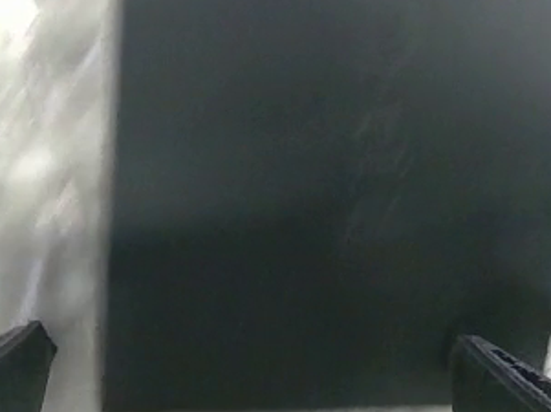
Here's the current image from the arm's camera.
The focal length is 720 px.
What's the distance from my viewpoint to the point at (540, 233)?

0.153 metres or so.

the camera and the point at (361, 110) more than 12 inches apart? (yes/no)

No.

